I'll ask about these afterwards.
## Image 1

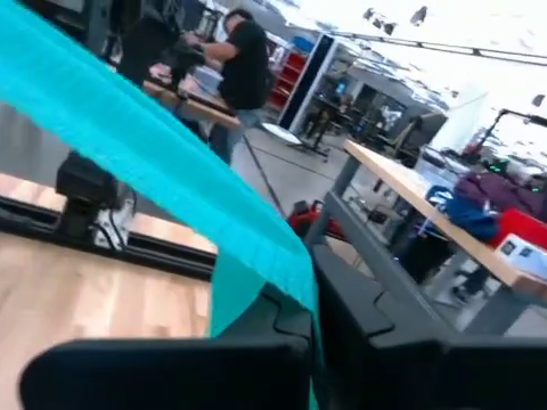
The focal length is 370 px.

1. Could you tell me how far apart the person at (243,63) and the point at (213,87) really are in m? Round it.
0.3 m
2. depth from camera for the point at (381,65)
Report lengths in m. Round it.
4.9 m
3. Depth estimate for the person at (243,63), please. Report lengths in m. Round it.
2.4 m
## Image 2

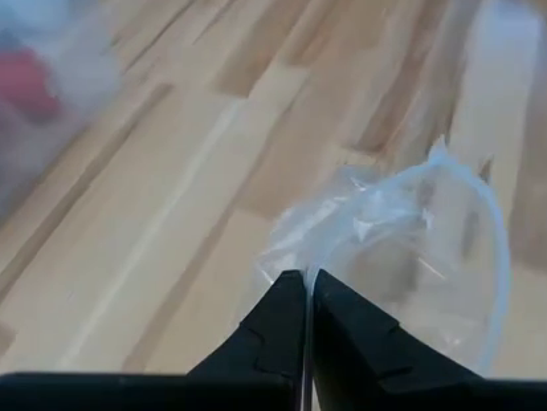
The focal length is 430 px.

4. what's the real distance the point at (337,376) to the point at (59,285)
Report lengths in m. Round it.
0.3 m
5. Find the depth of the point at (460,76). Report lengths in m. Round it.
0.4 m
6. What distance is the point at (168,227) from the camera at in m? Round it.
0.3 m
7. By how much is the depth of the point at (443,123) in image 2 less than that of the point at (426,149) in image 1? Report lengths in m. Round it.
1.4 m
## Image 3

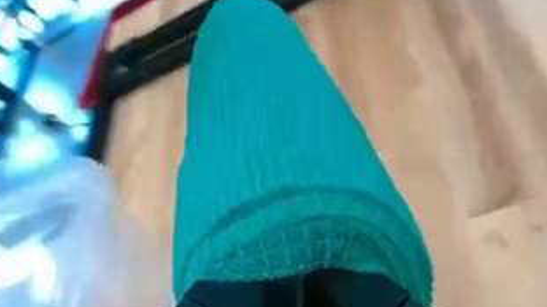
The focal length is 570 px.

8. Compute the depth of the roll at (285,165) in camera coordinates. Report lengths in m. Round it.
0.1 m
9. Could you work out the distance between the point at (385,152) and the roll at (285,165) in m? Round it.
0.4 m
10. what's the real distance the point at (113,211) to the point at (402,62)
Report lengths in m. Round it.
0.3 m
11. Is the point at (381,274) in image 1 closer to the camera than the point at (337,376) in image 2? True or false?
False
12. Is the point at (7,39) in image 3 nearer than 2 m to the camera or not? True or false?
False
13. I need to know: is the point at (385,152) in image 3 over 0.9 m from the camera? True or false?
False
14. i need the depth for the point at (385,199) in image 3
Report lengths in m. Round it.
0.1 m
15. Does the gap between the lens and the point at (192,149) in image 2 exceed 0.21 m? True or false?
True
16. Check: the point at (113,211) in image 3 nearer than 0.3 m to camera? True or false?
False
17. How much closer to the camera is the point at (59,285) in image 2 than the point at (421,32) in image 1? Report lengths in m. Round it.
4.3 m
